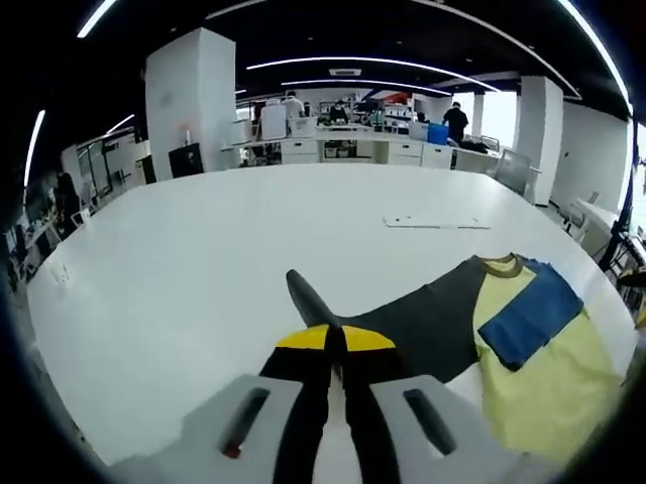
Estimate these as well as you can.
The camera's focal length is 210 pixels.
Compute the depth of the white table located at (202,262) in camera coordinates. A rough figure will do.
0.38m.

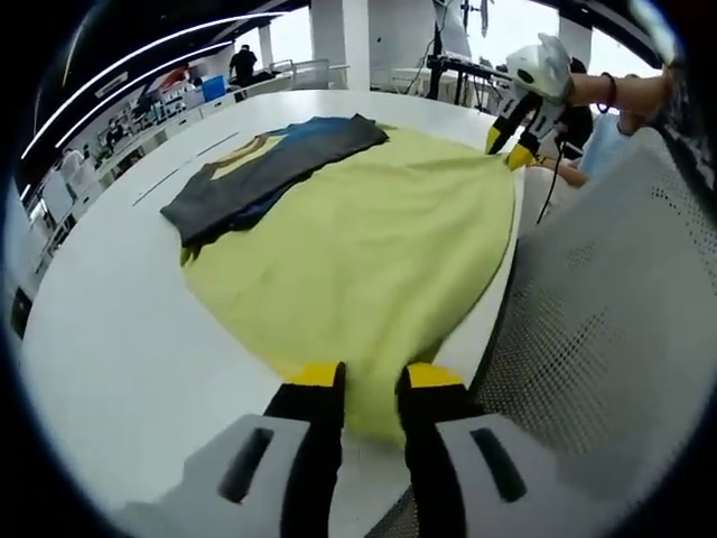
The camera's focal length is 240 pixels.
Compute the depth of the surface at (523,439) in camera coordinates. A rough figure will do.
0.04m.

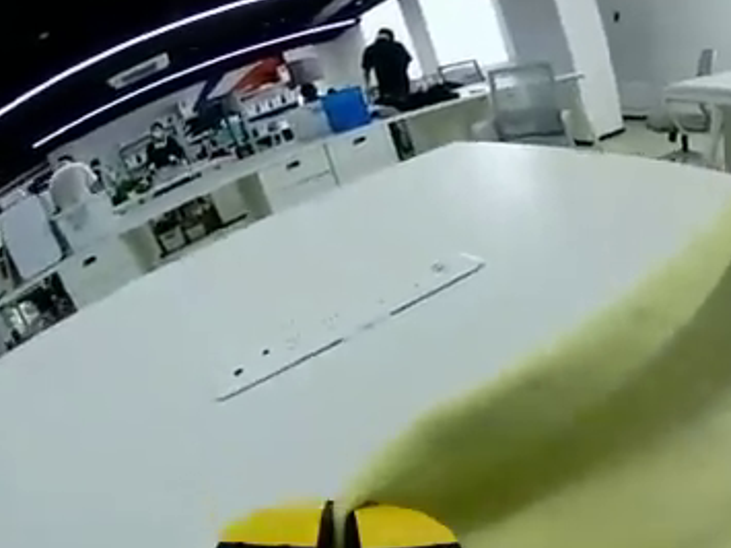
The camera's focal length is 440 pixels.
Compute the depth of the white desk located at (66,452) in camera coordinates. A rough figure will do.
0.35m.

